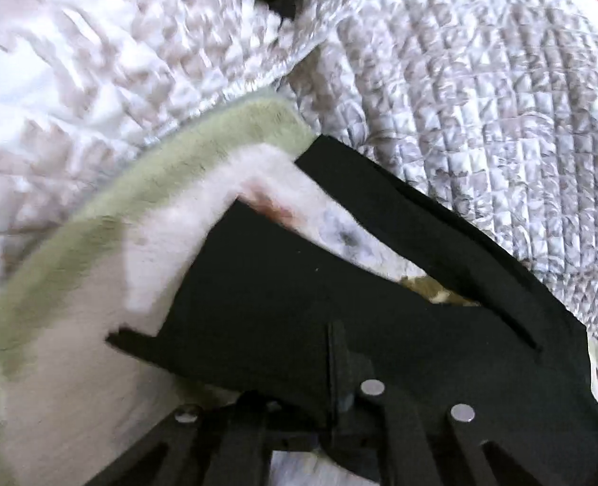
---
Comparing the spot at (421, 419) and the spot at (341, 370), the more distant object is the spot at (341, 370).
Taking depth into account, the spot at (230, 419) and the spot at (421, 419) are 2 inches apart.
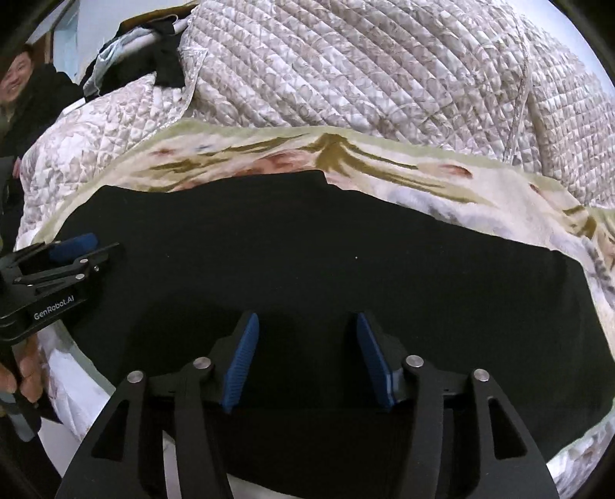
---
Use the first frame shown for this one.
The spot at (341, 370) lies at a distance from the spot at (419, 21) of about 16 inches.
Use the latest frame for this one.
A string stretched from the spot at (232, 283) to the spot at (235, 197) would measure 4 inches.
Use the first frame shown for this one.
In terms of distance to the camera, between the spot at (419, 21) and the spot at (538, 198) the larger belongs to the spot at (538, 198).
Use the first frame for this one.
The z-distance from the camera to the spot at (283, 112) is 12 inches.
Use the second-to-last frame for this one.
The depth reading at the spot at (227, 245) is 7 inches.
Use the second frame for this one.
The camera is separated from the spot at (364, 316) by 4 inches.
